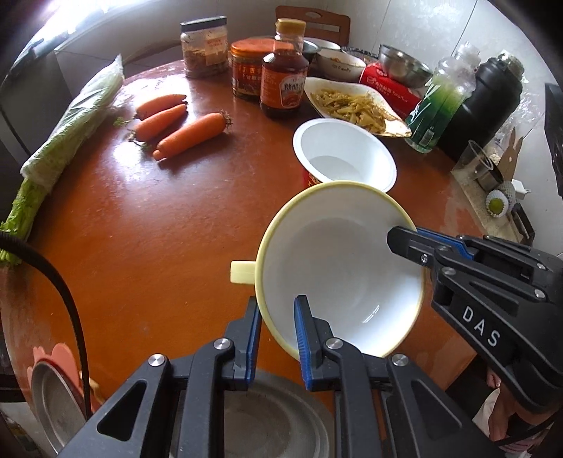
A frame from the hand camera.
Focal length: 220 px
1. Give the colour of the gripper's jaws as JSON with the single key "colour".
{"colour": "black"}
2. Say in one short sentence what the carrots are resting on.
The carrots are on the brown table.
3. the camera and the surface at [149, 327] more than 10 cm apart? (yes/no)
Yes
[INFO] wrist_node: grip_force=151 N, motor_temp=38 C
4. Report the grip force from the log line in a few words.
151 N
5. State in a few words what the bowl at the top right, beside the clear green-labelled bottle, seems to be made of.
Shiny metal, likely steel
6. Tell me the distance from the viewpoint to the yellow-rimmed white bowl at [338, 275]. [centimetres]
15.2 cm
